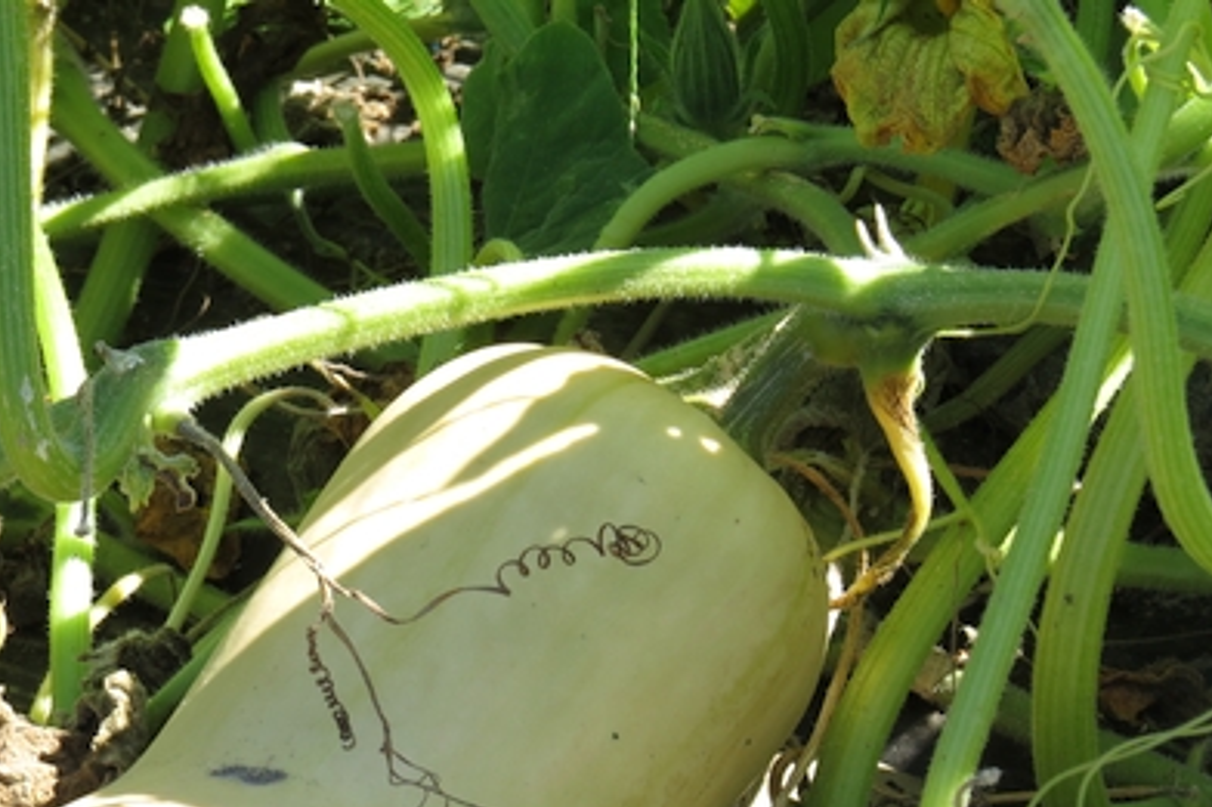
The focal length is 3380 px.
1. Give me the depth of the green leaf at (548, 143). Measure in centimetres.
86.3
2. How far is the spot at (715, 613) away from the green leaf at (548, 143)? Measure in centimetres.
16.8
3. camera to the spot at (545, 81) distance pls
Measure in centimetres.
85.6
